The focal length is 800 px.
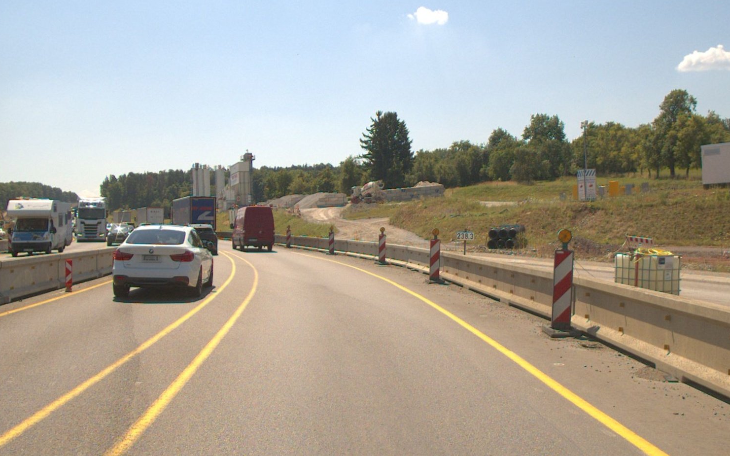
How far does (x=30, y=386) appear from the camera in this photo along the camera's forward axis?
7505 millimetres

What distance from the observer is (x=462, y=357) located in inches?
369

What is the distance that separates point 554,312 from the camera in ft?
37.7

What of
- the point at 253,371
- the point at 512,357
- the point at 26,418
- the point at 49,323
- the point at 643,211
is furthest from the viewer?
the point at 643,211

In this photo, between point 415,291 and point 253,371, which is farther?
point 415,291

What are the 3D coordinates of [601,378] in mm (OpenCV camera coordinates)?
(2412, 1462, 8150)

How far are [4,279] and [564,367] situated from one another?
11.5 metres

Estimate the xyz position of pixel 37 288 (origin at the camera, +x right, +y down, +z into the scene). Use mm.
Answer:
(-7169, 1255, 17329)

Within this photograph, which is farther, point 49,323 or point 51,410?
point 49,323

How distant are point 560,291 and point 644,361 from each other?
104 inches

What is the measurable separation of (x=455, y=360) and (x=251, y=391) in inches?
110

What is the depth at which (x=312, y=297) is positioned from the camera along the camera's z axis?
17017mm

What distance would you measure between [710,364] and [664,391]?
685 mm

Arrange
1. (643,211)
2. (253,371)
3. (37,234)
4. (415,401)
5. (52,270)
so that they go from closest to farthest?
(415,401) < (253,371) < (52,270) < (37,234) < (643,211)

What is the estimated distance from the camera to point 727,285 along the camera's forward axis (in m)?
23.4

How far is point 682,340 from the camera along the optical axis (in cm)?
858

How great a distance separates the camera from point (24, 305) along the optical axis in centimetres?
1481

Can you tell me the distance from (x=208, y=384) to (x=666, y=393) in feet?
14.2

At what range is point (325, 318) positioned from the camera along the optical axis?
42.9 feet

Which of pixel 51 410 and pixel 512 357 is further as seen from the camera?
pixel 512 357

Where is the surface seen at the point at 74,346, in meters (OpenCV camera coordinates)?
(-3.67, 1.42, 10.01)

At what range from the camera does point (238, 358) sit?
8.99 meters

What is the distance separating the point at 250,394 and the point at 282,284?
13.4m
